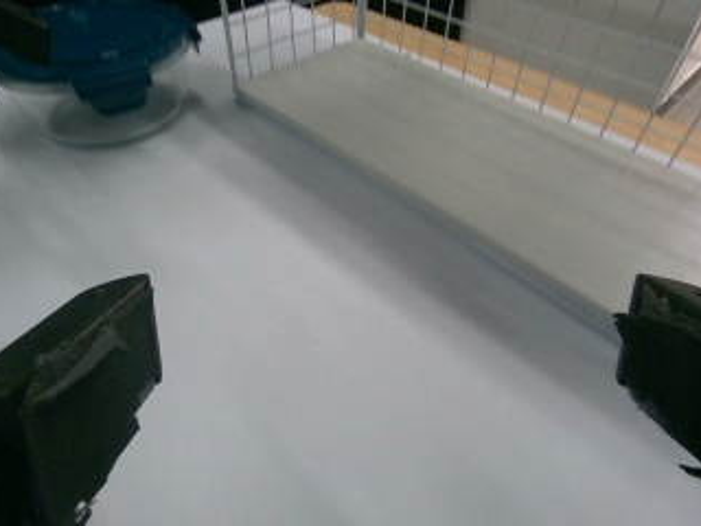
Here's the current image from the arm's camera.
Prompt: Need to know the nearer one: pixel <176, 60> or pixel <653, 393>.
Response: Pixel <653, 393>

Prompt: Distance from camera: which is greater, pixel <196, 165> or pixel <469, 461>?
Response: Pixel <196, 165>

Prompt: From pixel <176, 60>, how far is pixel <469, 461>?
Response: 32.9 centimetres

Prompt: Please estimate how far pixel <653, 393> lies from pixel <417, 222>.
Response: 23.4 centimetres

